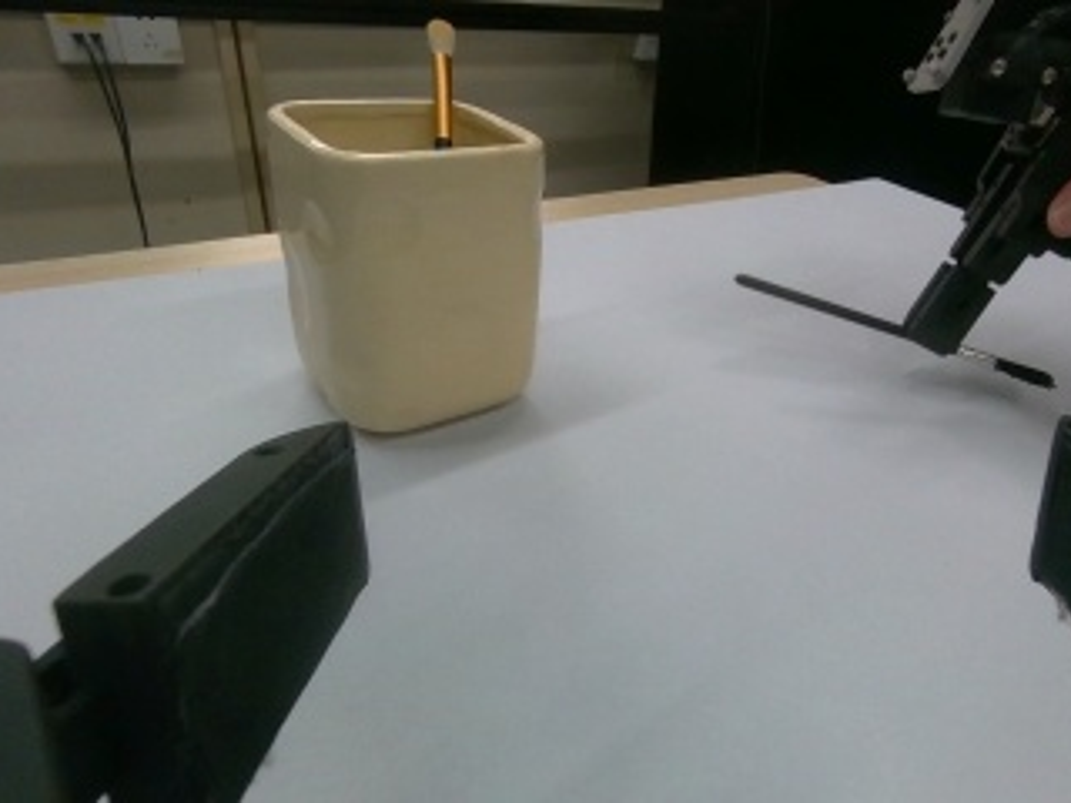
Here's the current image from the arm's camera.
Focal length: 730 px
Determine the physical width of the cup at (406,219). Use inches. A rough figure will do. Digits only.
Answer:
4
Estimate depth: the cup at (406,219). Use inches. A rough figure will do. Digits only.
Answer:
9
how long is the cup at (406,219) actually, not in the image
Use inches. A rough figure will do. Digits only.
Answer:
5
